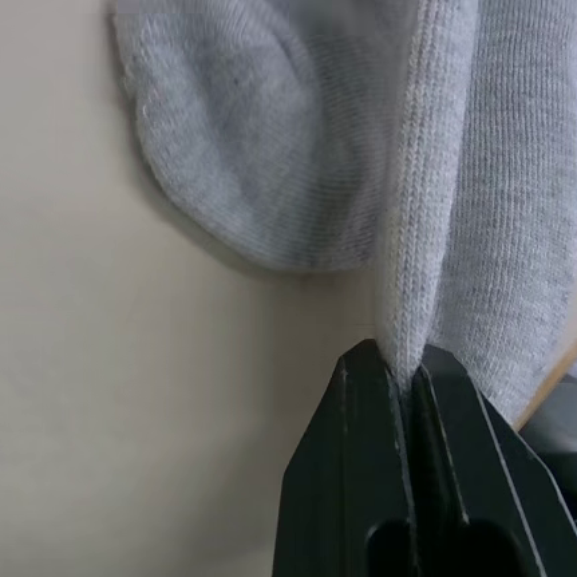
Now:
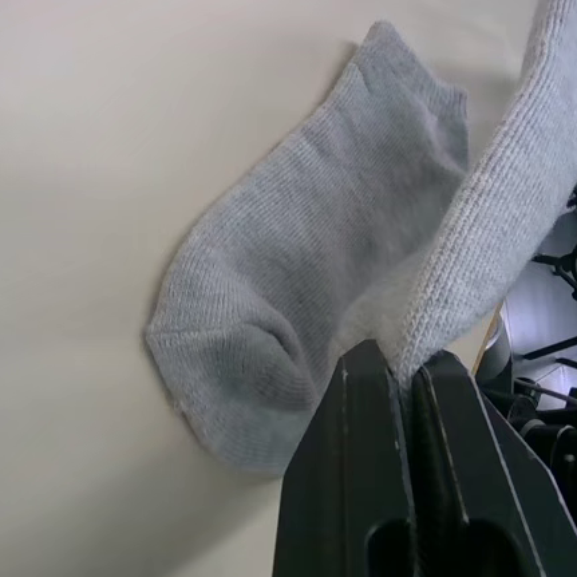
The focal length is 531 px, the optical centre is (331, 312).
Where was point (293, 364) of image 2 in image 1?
[307, 67]
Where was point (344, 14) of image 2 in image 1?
out of view
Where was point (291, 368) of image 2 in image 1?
[302, 65]
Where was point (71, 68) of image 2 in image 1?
out of view
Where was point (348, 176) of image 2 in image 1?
out of view
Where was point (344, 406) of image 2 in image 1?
on the gripper
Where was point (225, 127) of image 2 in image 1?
out of view
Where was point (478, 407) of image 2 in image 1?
on the gripper
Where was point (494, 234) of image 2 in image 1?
moved
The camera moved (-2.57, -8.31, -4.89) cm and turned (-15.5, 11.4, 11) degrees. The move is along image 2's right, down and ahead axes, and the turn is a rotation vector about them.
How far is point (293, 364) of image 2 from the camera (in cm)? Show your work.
In image 1: (307, 67)
Lens distortion: small
Corrected for the turn = (307, 67) rotated by (15.5, -11.4, -11) degrees = (109, -130)
Parallax in y = -130 - 364 = -494 px
Pixels from centre = -130 - 312 = -442 px
Depth = (focal length * move down - pixels from centre * move ahead) / parallax = (531 * (-8.31) - (-442) * (-4.89)) / (-494) = (-4412.61 - 2161.38) / (-494) = -6573.99 / (-494) = 13.3 cm
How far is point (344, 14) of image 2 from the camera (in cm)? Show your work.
In image 1: out of view, so can't triangulate
Estimated depth: about 16.2 cm
